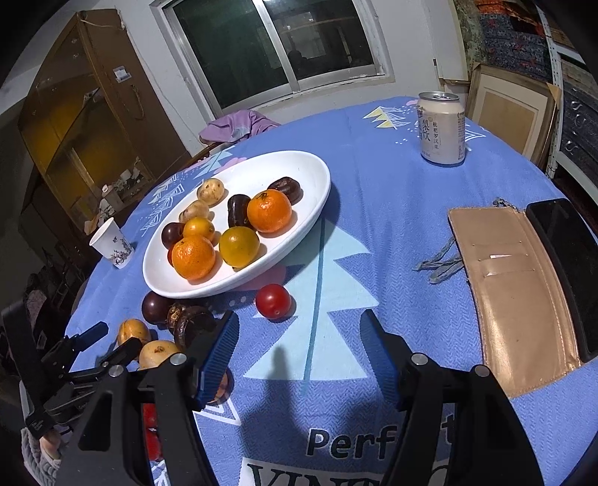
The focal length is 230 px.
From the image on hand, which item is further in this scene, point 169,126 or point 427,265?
point 169,126

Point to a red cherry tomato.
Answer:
(273,301)

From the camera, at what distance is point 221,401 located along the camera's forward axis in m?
0.141

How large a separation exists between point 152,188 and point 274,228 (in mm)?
1119

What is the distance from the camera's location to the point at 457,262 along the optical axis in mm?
150

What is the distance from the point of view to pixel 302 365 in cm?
14.4

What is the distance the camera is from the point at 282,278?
204mm

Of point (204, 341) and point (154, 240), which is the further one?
point (154, 240)

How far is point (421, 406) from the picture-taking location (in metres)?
0.050

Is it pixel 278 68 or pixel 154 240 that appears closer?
pixel 154 240

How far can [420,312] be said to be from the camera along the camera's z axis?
0.447ft

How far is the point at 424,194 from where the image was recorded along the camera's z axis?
0.708 feet

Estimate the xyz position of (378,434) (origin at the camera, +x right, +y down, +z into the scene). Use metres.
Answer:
(0.044, 0.102, 0.096)

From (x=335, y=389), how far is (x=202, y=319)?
114 mm

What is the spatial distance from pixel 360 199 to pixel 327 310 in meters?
0.133

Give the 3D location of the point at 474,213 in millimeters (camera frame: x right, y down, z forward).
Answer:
(163, -39, 167)

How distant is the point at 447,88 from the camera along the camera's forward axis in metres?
0.886

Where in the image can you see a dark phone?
(567,269)

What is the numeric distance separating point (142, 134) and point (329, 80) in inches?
44.59
